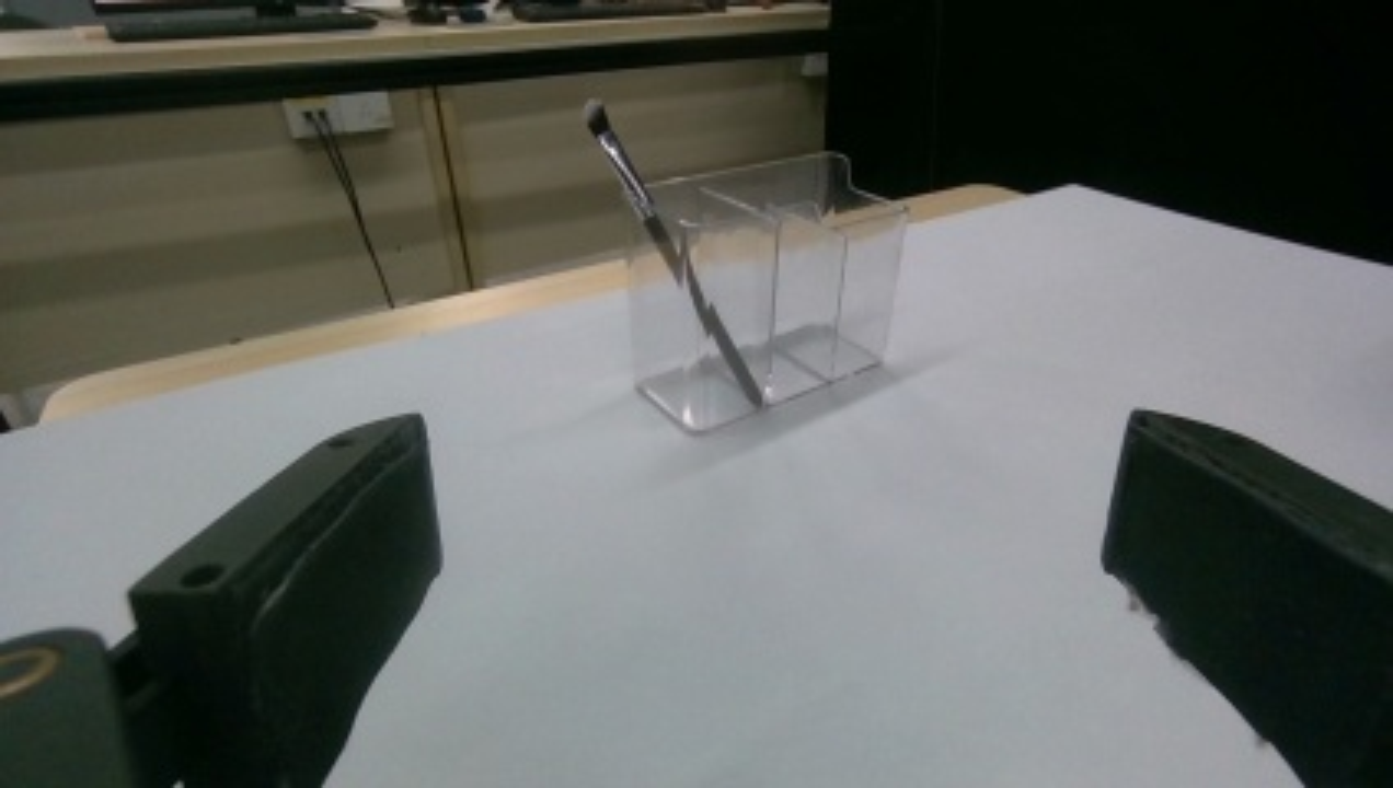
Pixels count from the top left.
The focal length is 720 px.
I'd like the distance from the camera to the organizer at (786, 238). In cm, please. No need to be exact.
Approximately 30 cm.
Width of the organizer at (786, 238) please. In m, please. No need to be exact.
Just about 0.13 m.
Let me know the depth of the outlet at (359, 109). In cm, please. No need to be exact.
Approximately 125 cm.
